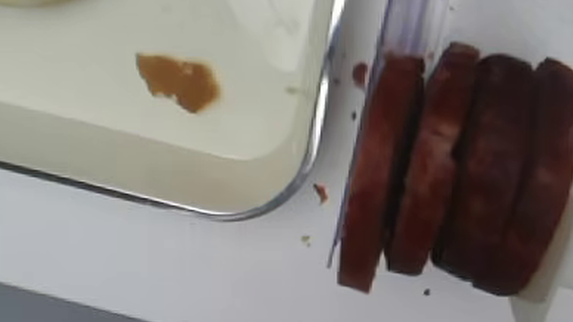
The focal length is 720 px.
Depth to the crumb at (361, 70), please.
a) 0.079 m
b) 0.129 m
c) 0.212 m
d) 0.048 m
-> c
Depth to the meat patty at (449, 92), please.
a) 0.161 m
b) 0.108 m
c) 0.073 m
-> a
